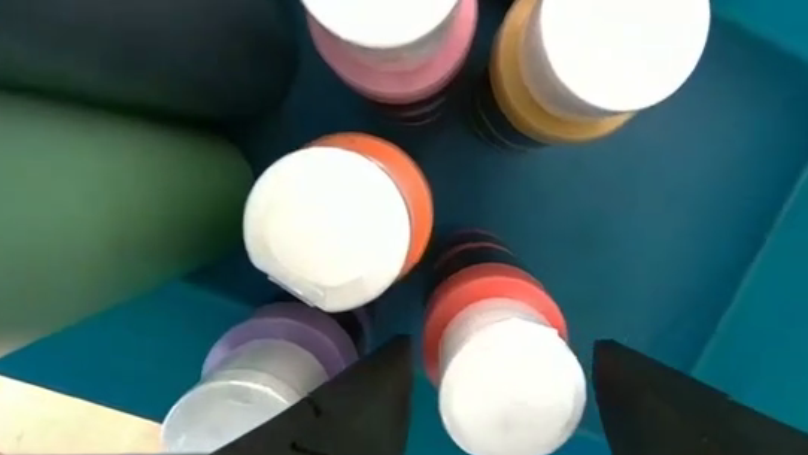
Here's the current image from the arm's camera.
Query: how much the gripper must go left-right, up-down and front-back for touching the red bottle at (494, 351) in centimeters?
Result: left by 0.4cm, then up by 1.4cm, then back by 2.2cm
